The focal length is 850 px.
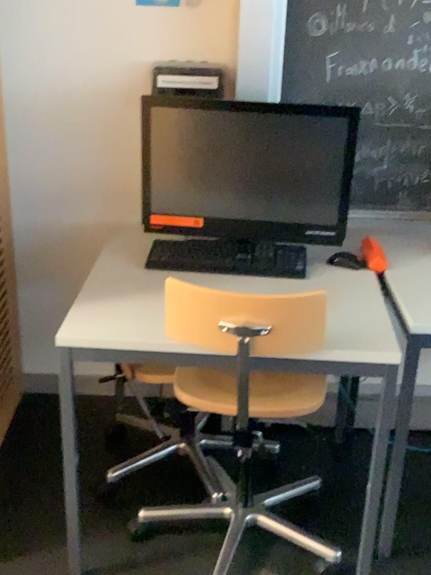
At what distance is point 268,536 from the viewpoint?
2332 millimetres

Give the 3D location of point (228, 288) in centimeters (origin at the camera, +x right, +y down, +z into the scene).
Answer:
(3, 0, 197)

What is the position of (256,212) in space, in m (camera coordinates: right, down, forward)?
(0.12, -0.21, 2.43)

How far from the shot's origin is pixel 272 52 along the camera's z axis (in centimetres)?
252

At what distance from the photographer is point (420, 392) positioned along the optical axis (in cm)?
318

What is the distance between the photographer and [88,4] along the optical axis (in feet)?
8.88

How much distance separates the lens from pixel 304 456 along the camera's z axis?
2.84 metres

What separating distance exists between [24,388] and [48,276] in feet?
1.53

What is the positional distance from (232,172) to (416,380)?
1.28m

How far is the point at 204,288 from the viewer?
196 centimetres

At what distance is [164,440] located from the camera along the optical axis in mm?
2878

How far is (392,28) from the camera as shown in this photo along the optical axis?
2.60 metres

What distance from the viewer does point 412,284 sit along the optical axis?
7.75 ft

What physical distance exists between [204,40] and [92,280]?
94cm

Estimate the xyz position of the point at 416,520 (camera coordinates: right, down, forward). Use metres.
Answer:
(0.60, 0.70, 2.52)
